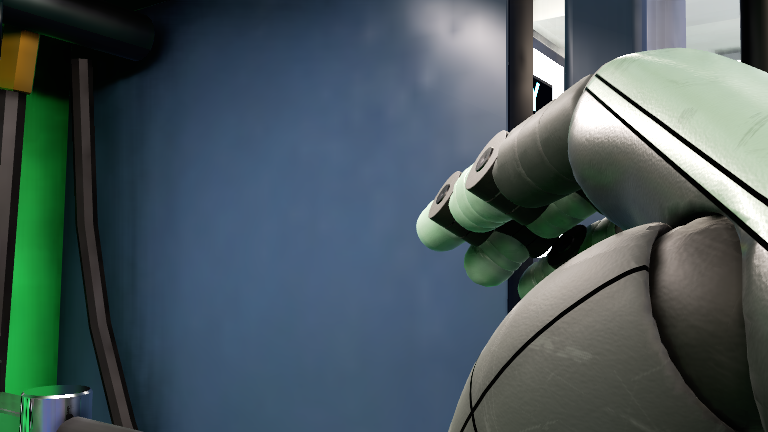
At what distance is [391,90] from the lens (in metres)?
0.423

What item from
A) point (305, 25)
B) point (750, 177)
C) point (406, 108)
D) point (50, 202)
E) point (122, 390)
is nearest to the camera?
point (750, 177)

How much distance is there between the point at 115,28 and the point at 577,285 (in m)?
0.486

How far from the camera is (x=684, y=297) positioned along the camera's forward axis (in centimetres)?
8.6

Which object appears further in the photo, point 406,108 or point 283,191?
point 283,191

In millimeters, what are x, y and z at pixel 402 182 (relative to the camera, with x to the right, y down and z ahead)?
(11, -20, 415)

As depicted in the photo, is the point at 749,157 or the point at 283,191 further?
the point at 283,191

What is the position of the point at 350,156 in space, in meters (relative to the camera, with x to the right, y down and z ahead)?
(-0.021, -0.037, 0.438)

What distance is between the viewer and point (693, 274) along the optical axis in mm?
86

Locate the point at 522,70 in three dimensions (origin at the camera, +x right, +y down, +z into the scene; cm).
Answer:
(7.8, -8.2, 39.6)

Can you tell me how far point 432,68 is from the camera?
0.408m

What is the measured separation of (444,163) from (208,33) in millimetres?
229

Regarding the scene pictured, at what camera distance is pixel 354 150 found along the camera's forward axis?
436 millimetres

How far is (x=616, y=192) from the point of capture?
4.82 inches

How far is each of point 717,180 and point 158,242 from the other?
0.496 m

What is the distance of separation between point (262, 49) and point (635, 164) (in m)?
0.408

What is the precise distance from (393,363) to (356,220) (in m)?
0.089

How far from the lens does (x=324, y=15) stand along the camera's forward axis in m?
0.457

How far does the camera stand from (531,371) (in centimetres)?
9.6

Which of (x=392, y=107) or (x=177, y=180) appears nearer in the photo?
(x=392, y=107)

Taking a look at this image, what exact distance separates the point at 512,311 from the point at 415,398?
0.307 metres

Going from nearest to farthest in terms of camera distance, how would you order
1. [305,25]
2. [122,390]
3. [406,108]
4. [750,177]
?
[750,177] < [406,108] < [305,25] < [122,390]

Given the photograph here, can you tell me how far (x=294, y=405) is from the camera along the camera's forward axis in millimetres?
451
